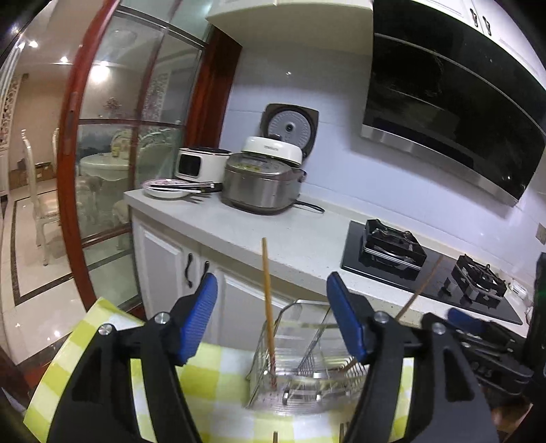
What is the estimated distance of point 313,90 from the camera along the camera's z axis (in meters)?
0.84

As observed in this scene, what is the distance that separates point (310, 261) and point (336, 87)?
0.82 metres

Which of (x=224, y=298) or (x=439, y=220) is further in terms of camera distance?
(x=439, y=220)

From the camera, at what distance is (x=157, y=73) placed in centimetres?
66.6

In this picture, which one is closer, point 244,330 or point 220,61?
point 244,330

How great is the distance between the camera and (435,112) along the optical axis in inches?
20.17

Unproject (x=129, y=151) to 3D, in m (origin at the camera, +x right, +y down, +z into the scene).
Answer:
(-0.634, -0.323, 0.734)

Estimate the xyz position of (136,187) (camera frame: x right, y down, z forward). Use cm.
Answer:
(-64.8, -17.5, 84.3)

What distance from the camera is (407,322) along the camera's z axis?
0.36 m

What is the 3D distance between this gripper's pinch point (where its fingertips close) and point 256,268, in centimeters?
35.0

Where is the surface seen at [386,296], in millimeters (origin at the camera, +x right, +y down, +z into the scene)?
(245, 154, 384)

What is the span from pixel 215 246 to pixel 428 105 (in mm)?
860

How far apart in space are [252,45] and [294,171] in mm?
876

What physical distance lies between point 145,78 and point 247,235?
0.83 m

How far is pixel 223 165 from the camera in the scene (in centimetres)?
80.9

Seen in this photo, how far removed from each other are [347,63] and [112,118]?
1066 mm

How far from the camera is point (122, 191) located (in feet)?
2.56

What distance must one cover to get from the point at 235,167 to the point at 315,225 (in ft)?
1.10

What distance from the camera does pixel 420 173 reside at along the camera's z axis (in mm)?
751

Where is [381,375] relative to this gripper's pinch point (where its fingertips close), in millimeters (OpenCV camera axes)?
(35, 13, -83)

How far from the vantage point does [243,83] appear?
0.96 m

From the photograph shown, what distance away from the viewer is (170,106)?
84.2 centimetres

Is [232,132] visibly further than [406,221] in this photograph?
Yes

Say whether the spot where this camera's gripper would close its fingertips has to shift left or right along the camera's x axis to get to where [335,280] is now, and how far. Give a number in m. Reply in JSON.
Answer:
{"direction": "right", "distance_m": 0.035}

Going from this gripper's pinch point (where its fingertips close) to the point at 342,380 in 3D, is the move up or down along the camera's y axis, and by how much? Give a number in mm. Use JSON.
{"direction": "down", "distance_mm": 118}

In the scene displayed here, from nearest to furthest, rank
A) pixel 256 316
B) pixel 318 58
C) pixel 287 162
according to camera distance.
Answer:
1. pixel 256 316
2. pixel 287 162
3. pixel 318 58

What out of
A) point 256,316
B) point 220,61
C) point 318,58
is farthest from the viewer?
point 220,61
